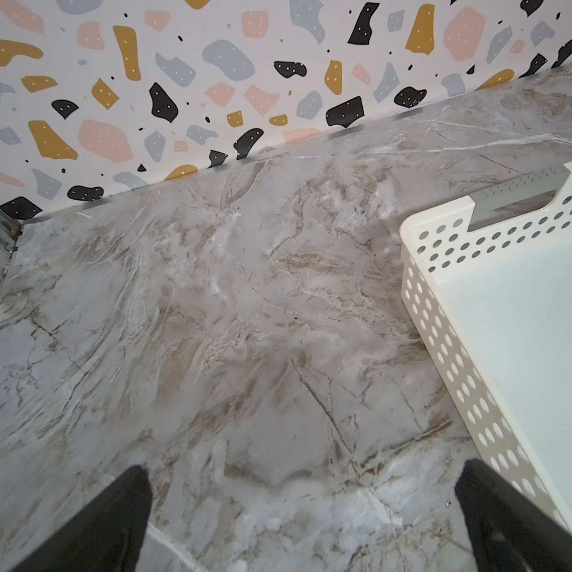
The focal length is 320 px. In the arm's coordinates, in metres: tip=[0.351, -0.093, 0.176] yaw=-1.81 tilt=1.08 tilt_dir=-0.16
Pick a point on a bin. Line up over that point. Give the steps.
Bin: at (445, 322)
Going straight down, the gripper lands at: (333, 516)
Gap right in the image ≈ 0.087 m
Gap up in the image ≈ 0.100 m
Image right, in the arm's axes = (cos(yaw), sin(yaw)) = (cos(-1.81), sin(-1.81)) = (-0.237, -0.972)
Image up, in the arm's axes = (-sin(yaw), cos(yaw)) = (0.972, -0.237)
Move = gap right × image right + gap up × image up = 0.087 × (-0.237, -0.972) + 0.100 × (0.972, -0.237) = (0.077, -0.108) m
Target = tip + move = (0.351, -0.093) + (0.077, -0.108) = (0.428, -0.201) m
Length of the move = √(0.077² + (-0.108)²) = 0.133 m
Lined up before the move (within 0.02 m)? 0.133 ≥ 0.02, so no
